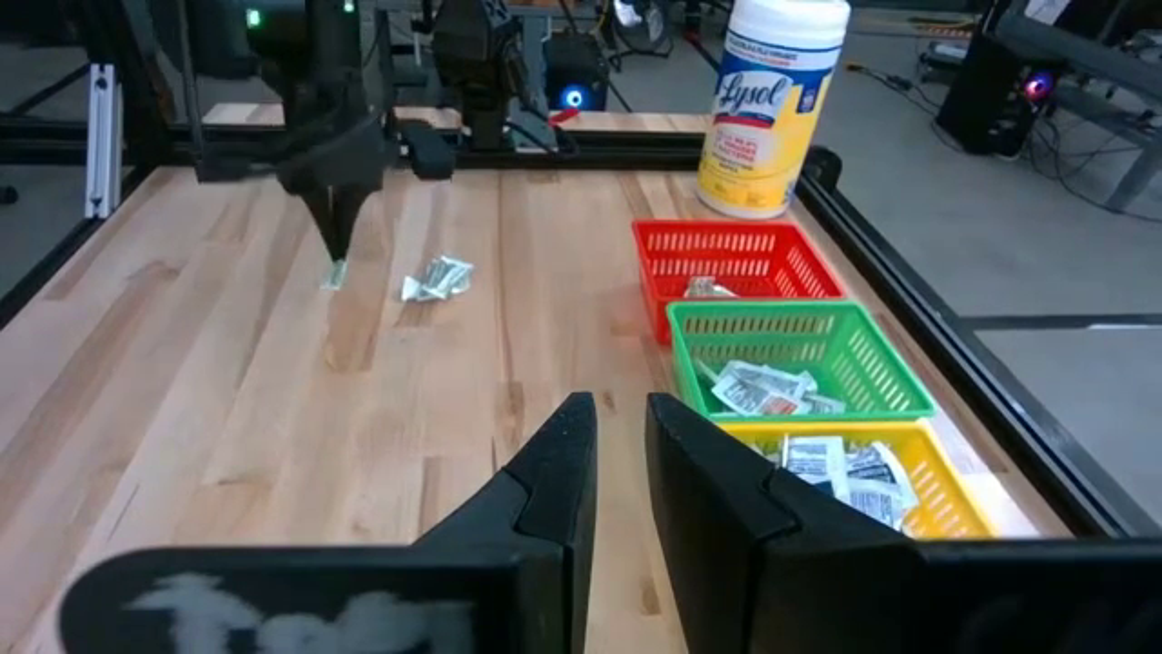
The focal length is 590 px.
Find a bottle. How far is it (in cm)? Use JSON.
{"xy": [785, 35], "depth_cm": 52.7}
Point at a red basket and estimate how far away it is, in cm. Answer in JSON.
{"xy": [759, 260], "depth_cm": 54.5}
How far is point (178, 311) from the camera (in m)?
0.465
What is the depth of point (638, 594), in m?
0.321
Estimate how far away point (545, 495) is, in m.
0.067
